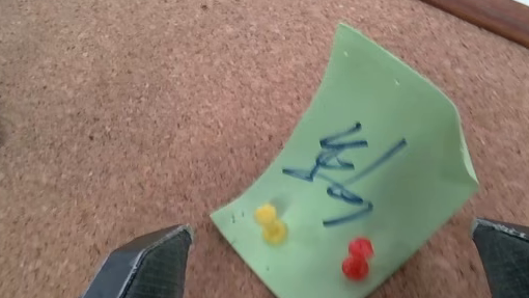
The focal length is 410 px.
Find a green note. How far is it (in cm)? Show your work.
Location: (365, 181)
Endpoints: (293, 129), (415, 251)
Apparent size = sqrt((415 - 293)**2 + (251 - 129)**2) = 173 px
Actual size ~ 5.8 cm
Distance from the camera = focal length * actual size / apparent size = 410 * 5.8 / 173 = 13.7 cm
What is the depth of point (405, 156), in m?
0.124
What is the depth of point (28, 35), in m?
0.188
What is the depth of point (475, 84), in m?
0.146
